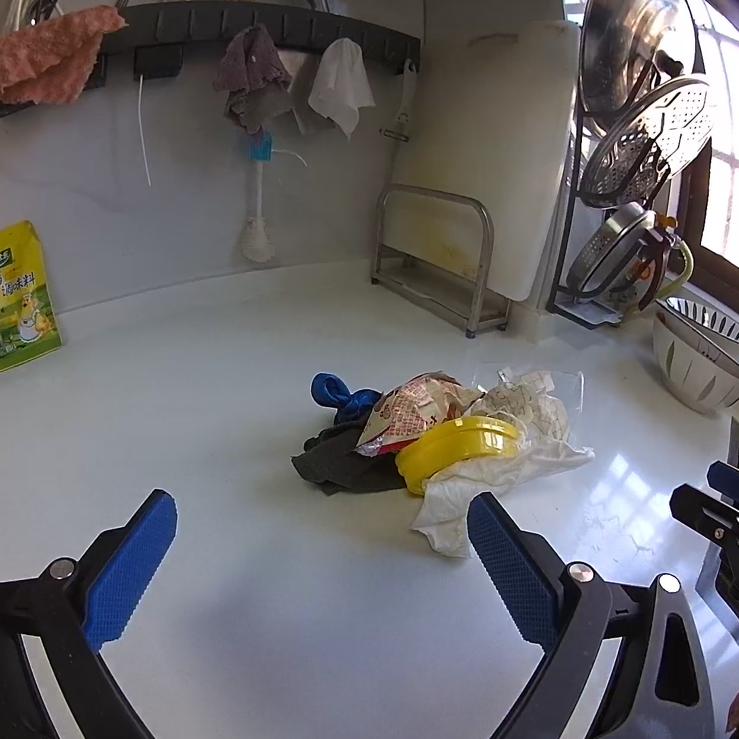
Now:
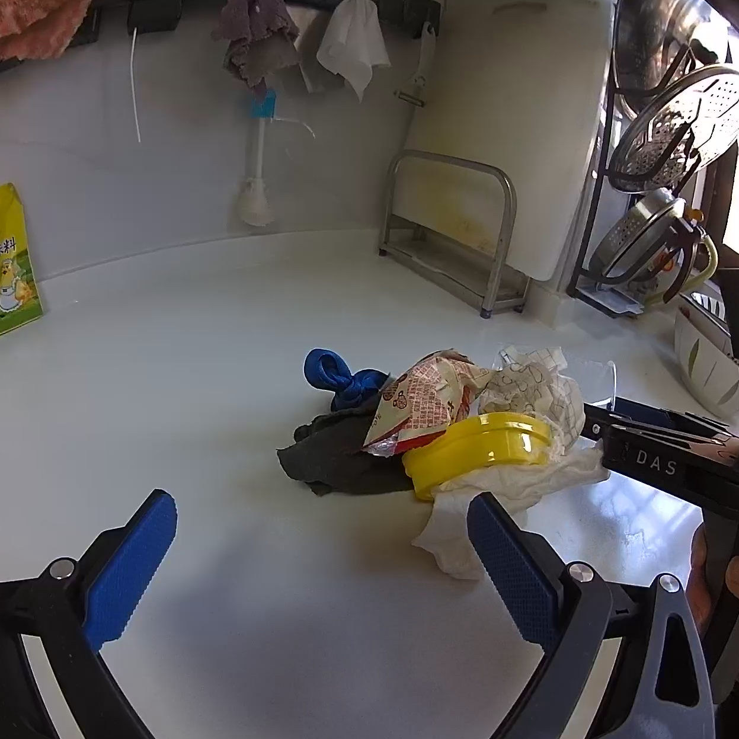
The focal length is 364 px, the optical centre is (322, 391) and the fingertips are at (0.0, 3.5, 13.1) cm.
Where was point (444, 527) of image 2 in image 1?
[436, 512]
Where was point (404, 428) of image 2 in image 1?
[386, 434]
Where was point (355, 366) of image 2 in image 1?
[354, 387]
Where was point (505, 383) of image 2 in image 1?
[499, 398]
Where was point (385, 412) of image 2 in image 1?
[374, 421]
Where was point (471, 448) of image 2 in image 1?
[450, 446]
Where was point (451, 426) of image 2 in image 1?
[428, 431]
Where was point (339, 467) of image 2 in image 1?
[344, 468]
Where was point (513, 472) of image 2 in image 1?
[489, 462]
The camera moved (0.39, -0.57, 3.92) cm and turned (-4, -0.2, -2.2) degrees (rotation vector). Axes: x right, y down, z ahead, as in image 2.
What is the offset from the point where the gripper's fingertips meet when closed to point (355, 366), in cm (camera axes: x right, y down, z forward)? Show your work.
Match in image 1: (354, 387)
Lens distortion: small
With the camera's turn undone = (354, 387) rotated by (4, 0.2, 2.2) degrees = (356, 363)
Parallax in y = 363 - 366 = -3 px, too small to triangulate
Depth by eye ~ 29.0 cm
Right of the camera = (x - centre x) * depth / focal length = (355 - 322) * 29.0 / 364 = 2.6 cm
Down from the camera = (y - centre y) * depth / focal length = (366 - 391) * 29.0 / 364 = -2.0 cm
Offset = (right, down, depth) - fingertips = (2.6, -2.0, 29.0) - (0.0, 3.5, 13.1) = (2.6, -5.5, 15.9) cm
Would the fingertips close on that exact spot? no
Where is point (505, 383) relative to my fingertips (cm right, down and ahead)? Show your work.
Match in image 1: (499, 398)
Lens distortion: too large to triangulate
Depth by eye ~ 18.0 cm
Right of the camera ~ 10.0 cm
Down from the camera ~ -0.4 cm
Offset = (right, down, depth) - fingertips = (10.0, -0.4, 18.0) - (0.0, 3.5, 13.1) = (10.0, -3.9, 4.9) cm
Would the fingertips close on that exact spot? no
